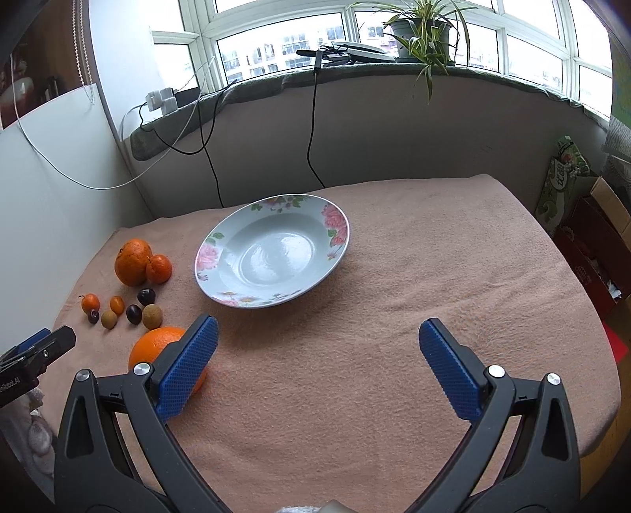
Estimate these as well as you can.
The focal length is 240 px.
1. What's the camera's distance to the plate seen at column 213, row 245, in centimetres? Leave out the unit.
28.3
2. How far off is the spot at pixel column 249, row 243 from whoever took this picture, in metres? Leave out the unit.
0.303
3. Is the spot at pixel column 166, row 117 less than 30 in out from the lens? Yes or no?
Yes.
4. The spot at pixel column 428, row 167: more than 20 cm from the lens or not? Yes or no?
Yes.
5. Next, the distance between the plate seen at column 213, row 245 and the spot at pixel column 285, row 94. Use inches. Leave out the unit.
12.5
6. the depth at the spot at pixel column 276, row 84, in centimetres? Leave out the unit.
38.1
